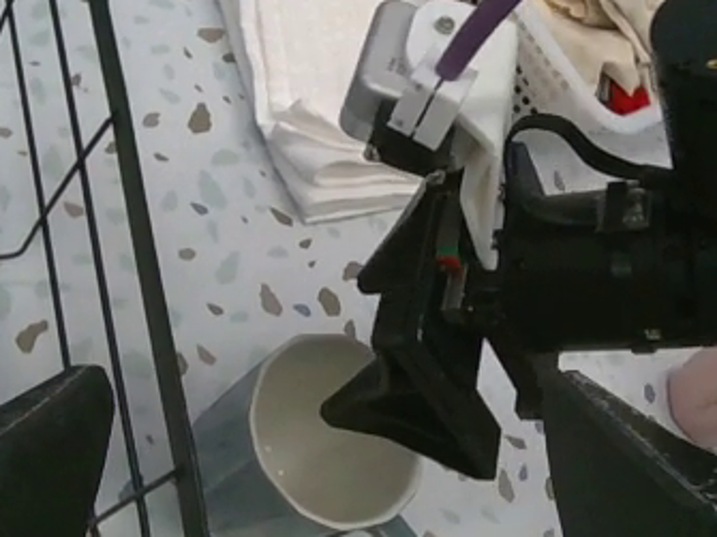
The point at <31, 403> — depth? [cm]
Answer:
11.8
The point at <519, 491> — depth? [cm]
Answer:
53.1
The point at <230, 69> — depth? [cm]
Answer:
54.7
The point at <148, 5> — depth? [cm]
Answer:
53.3
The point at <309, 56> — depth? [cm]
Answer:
54.8
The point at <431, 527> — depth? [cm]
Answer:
48.5
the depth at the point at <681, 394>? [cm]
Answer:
63.2
